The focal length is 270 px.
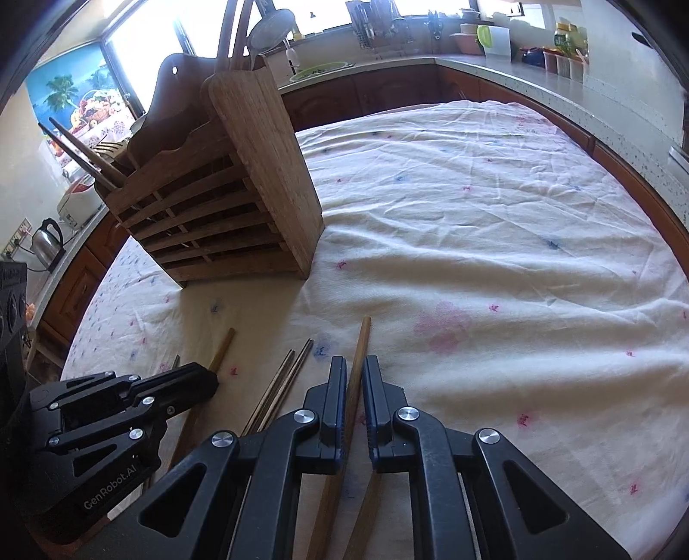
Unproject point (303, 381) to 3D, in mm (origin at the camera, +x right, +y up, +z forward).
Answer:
(-24, -44, 131)

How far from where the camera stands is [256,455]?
63mm

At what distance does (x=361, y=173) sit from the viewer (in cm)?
24.4

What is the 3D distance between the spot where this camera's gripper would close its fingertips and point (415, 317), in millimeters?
42

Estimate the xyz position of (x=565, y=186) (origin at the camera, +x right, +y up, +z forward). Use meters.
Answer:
(0.195, 0.099, 0.165)

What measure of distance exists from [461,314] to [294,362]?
0.093 metres

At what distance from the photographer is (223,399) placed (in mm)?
135

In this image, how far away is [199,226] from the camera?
0.149 m

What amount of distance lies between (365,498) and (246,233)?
0.510 feet

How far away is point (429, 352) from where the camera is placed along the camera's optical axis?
123 millimetres

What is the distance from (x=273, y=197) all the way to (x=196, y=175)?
0.153 feet

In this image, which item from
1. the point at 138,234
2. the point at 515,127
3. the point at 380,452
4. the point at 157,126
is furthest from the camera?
the point at 515,127

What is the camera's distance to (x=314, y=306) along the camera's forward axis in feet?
0.523

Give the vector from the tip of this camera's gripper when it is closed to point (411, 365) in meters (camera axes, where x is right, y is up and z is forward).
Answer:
(0.028, 0.003, -0.007)

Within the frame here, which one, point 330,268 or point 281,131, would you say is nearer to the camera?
point 281,131

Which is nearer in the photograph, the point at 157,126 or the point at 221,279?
the point at 157,126

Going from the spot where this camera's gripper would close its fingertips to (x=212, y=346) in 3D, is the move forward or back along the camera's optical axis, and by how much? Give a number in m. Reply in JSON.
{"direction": "forward", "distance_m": 0.031}

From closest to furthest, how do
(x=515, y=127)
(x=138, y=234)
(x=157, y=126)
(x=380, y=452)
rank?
1. (x=380, y=452)
2. (x=157, y=126)
3. (x=138, y=234)
4. (x=515, y=127)

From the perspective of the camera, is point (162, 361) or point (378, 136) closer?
point (162, 361)

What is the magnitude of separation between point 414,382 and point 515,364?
5.0 cm

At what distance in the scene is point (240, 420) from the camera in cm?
12.5

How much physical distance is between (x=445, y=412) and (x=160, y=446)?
17.7 centimetres

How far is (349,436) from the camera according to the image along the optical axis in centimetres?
10.8

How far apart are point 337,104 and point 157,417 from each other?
47.71 inches

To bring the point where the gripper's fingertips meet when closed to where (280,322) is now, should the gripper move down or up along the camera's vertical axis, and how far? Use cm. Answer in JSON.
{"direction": "up", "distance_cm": 2.0}

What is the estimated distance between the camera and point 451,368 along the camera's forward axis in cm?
11.5

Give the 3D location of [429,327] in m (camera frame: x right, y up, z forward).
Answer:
(0.040, -0.016, 0.131)
